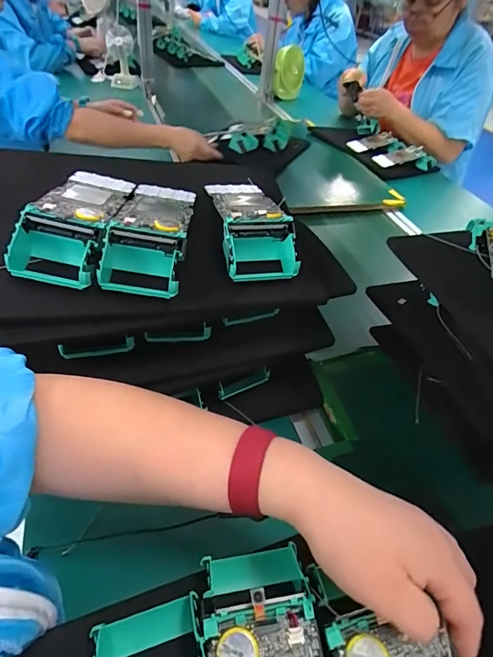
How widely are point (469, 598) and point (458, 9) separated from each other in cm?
140.9

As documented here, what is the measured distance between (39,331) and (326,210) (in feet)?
2.383

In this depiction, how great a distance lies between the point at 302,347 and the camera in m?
0.469

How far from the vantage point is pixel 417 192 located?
3.751ft

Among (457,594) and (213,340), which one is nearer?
(457,594)

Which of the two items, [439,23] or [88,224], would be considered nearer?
[88,224]

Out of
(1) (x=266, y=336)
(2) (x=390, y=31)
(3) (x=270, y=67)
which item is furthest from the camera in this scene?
(3) (x=270, y=67)

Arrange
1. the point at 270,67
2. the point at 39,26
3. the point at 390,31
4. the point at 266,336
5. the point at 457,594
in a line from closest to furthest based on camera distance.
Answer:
1. the point at 457,594
2. the point at 266,336
3. the point at 390,31
4. the point at 270,67
5. the point at 39,26

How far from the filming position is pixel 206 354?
43.3 centimetres

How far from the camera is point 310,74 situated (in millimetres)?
1791

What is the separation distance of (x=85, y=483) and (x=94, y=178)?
1.100 feet

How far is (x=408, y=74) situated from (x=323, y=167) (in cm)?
44.2

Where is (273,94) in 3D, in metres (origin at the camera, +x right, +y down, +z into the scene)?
(0.105, -0.911, 1.553)

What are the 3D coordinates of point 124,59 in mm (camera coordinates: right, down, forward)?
(-452, -1003, 1488)

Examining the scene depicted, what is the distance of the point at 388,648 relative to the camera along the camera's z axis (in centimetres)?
23.5

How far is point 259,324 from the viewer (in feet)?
1.511

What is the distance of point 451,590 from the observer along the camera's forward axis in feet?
0.754

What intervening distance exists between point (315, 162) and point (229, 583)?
43.38 inches

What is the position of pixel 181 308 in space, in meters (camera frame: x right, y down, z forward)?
(-0.061, -0.019, 0.376)

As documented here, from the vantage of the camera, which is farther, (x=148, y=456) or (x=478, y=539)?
(x=478, y=539)

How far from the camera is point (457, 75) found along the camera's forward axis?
1.122m

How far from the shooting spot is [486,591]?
34.2 centimetres

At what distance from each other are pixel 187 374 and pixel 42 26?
196.0 cm
